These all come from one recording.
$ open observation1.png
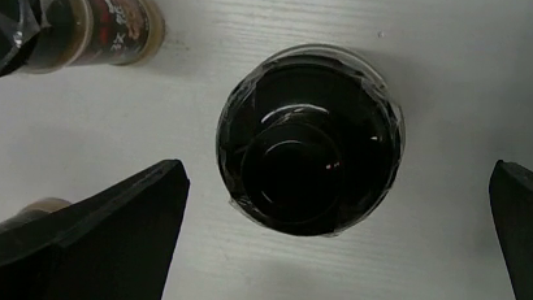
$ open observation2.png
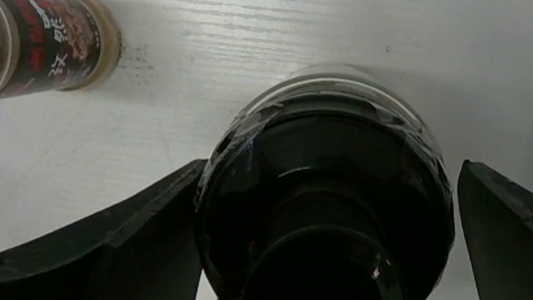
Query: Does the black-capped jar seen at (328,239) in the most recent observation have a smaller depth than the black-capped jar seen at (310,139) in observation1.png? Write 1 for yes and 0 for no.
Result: 1
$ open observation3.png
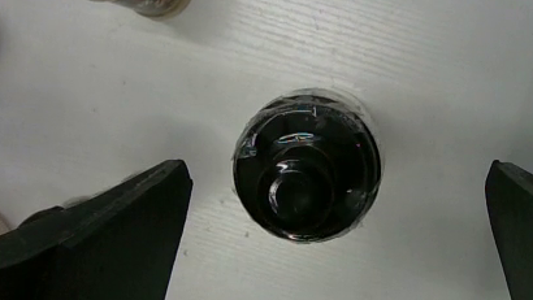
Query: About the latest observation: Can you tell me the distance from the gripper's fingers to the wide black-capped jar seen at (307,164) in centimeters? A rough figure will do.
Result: 2
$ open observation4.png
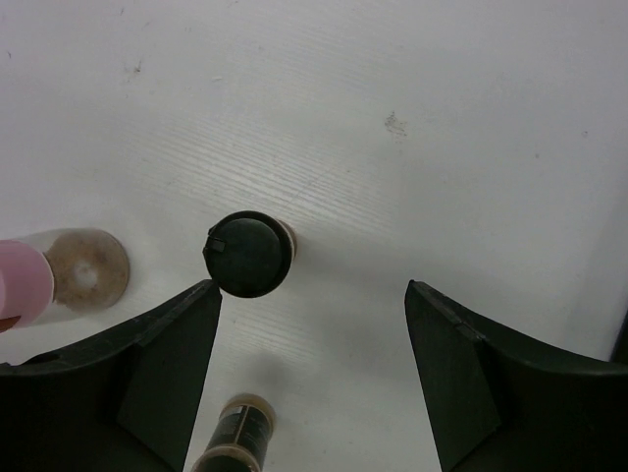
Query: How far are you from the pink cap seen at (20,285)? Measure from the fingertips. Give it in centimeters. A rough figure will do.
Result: 15
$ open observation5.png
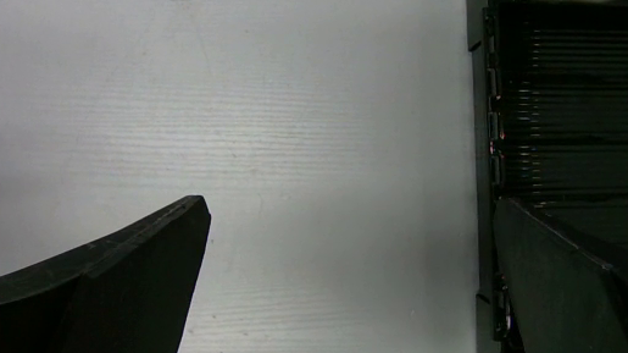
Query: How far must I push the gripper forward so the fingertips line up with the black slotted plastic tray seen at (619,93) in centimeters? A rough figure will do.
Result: 17
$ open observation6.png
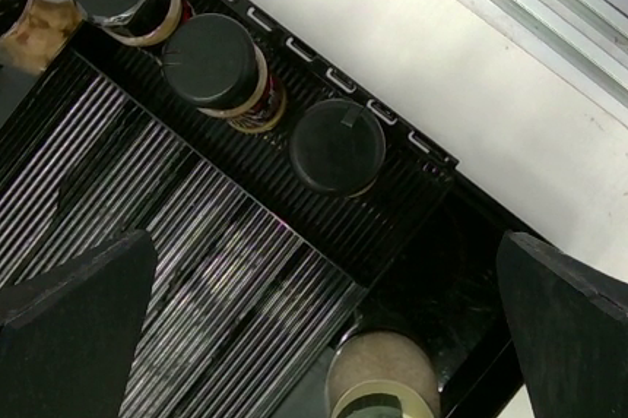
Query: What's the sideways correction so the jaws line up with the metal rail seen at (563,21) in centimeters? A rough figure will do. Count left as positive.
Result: -15
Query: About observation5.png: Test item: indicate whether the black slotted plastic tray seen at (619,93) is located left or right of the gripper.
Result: right
